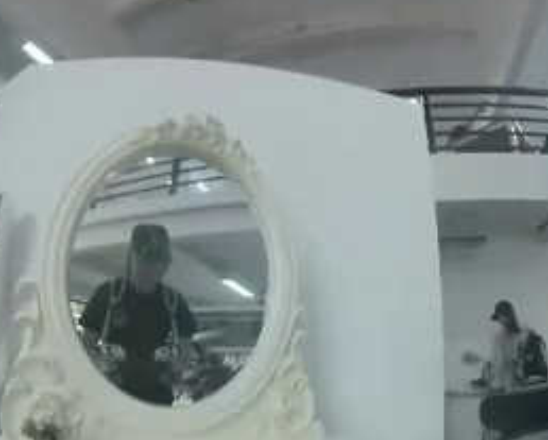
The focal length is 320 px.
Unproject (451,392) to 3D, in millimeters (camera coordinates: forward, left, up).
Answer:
(2438, -1689, -1549)

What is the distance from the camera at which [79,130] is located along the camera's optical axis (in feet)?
5.755

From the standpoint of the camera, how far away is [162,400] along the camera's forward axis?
1.884 ft

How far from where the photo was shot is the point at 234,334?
2.392 feet

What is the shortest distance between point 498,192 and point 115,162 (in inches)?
109.71

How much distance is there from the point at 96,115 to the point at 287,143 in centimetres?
119.1

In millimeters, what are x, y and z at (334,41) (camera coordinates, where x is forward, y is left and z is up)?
(5101, -886, 2888)

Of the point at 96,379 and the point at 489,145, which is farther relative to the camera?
the point at 489,145

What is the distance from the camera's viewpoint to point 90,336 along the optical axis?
0.553 meters

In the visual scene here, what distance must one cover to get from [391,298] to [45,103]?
227.2cm

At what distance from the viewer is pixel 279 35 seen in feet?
16.818

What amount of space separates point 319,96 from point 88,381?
130.5 cm

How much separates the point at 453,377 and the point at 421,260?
9.026 ft

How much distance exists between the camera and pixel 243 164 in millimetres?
821

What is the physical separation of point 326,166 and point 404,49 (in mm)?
4949

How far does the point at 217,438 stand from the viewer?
544mm

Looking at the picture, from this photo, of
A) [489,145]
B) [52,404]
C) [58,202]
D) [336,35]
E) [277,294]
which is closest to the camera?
[52,404]

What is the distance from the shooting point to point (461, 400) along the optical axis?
2.281 metres

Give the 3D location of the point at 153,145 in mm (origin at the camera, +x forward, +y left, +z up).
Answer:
(738, 267, 174)

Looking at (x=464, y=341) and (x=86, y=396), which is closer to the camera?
(x=86, y=396)

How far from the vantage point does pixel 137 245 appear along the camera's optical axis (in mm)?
725

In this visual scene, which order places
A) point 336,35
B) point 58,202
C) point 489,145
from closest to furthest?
1. point 58,202
2. point 489,145
3. point 336,35

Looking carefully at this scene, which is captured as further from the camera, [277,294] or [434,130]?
[434,130]
